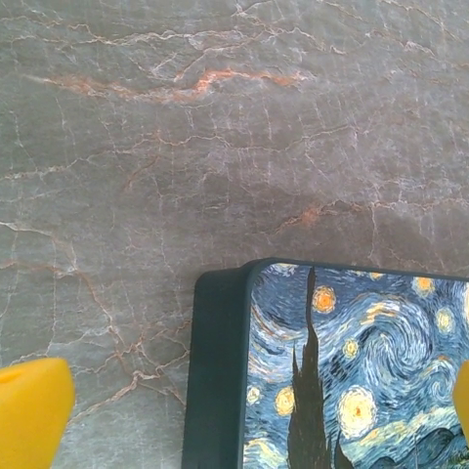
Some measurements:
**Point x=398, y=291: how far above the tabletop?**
0.076 meters

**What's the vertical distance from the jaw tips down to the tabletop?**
0.134 meters

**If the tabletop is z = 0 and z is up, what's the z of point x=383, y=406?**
0.075 meters

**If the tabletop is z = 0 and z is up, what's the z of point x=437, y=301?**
0.076 meters

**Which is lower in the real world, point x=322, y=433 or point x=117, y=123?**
Point x=117, y=123

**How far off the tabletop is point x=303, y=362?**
0.075 meters

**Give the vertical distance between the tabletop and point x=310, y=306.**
0.075 meters

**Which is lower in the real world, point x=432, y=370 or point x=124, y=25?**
Point x=124, y=25

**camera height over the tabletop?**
0.220 meters

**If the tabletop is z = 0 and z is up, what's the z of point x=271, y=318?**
0.075 meters

